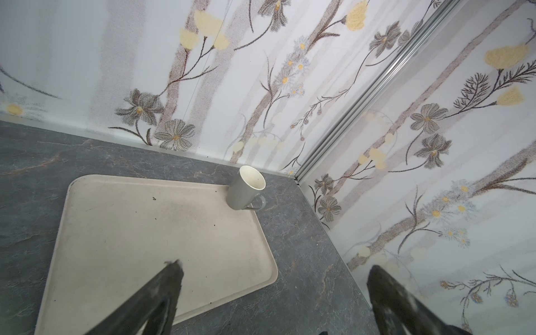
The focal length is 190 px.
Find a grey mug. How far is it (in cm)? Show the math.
Location: (245, 191)
Opposite edges: (245, 208), (246, 165)
Span in the image = √((246 − 245)² + (208 − 165)²) = 43 px
Real span ≈ 11.3 cm
Distance = focal length × real span / span in the image = 190 × 11.3 / 43 = 49.9 cm
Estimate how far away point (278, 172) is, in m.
0.893
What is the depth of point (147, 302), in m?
0.076
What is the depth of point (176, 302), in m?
0.096
